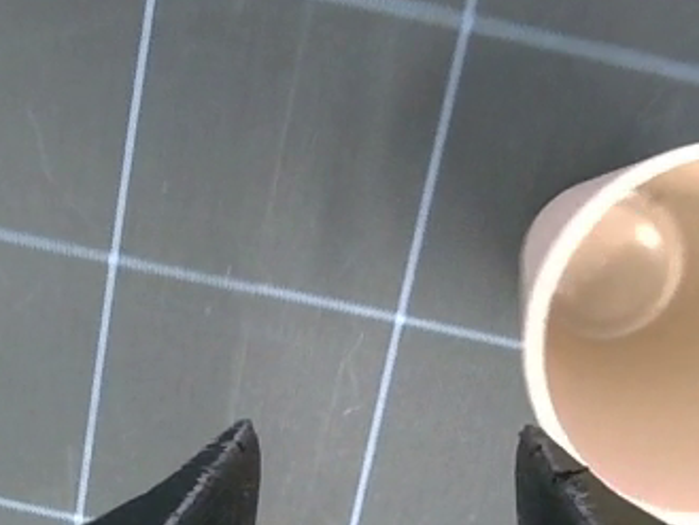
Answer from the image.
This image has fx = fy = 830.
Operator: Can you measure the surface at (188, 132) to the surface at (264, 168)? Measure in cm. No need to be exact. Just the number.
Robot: 3
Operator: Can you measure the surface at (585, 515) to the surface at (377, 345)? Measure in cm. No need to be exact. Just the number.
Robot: 22
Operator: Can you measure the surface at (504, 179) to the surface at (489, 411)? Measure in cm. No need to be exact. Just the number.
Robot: 9
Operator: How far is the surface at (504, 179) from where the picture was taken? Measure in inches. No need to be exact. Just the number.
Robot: 12
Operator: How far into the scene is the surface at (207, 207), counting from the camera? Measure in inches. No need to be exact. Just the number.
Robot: 12
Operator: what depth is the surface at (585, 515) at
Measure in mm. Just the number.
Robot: 97
